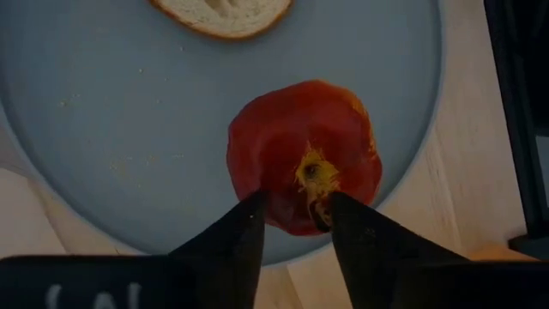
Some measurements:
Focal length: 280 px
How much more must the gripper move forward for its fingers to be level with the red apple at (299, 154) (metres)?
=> 0.007 metres
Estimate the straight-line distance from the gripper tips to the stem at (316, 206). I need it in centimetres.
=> 0.9 centimetres
